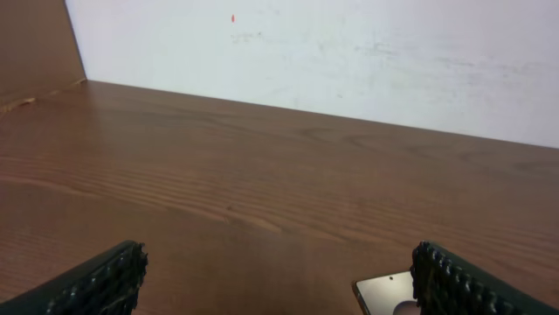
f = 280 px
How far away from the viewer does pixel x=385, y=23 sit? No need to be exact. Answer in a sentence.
I'd estimate 20 in.
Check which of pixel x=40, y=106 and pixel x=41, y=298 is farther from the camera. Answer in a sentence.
Pixel x=40, y=106 is the more distant one.
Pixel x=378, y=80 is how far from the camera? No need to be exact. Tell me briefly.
22 in, roughly.
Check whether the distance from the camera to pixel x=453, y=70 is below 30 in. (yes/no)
yes
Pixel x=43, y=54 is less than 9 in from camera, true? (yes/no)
no
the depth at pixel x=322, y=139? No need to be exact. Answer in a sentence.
That's 20 in.
